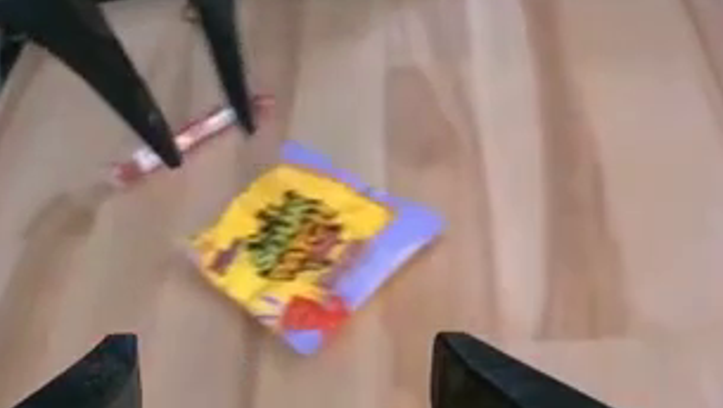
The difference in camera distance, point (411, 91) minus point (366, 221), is 2.4 in.
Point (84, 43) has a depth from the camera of 9.3 in.
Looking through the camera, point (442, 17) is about 16.5 in away.
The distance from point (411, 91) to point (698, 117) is 4.7 in.
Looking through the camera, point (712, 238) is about 11.6 in away.
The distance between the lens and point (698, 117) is 13.4 in.
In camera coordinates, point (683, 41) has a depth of 14.8 in.
